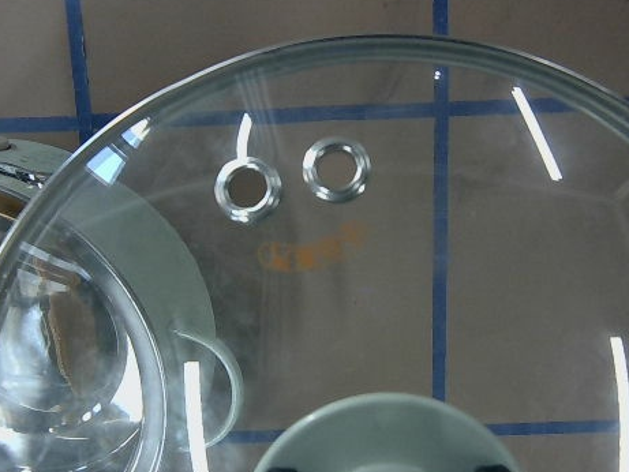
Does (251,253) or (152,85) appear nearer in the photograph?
(251,253)

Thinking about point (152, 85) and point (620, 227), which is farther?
point (152, 85)

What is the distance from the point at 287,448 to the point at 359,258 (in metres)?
0.30

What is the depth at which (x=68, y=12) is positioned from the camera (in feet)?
1.41

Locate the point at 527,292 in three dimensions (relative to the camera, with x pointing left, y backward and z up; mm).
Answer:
(-152, -444, -40)

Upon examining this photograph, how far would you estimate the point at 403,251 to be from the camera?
44.3 cm

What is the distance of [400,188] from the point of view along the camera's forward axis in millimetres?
431

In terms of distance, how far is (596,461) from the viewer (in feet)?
1.55

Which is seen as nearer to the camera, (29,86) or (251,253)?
(251,253)

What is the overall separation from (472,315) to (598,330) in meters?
0.09

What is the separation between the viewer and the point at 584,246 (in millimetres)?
418

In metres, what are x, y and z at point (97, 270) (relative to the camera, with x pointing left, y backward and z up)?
(0.113, -0.333, -0.018)

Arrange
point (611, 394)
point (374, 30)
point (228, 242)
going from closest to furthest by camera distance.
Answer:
1. point (228, 242)
2. point (374, 30)
3. point (611, 394)

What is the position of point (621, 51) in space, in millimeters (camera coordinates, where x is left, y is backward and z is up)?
(-204, -415, 123)

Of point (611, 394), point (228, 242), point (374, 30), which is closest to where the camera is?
point (228, 242)

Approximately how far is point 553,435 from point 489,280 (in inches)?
5.98

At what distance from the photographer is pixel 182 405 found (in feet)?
1.22

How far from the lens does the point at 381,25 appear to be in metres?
0.42

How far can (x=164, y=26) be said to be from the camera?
427 millimetres

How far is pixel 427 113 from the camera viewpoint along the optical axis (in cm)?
51.1

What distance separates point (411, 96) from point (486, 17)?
79 millimetres

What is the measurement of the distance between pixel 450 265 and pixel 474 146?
84 millimetres

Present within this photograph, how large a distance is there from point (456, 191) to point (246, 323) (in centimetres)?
16.8
